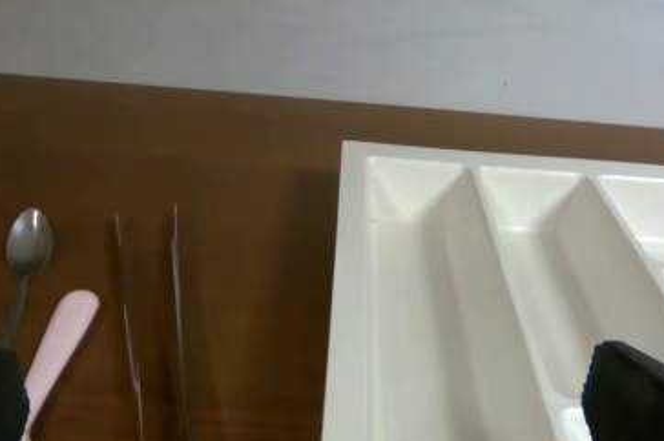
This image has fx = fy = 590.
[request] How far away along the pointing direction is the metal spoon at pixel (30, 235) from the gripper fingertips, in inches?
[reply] About 9.6 in.
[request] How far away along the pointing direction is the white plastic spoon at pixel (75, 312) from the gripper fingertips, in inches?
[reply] About 7.6 in.
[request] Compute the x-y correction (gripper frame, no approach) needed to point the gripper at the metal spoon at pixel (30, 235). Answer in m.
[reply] Left: 0.177 m; down: 0.131 m.
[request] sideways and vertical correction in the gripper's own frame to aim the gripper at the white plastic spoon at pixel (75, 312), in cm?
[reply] Left: 13.3 cm; down: 14.8 cm.
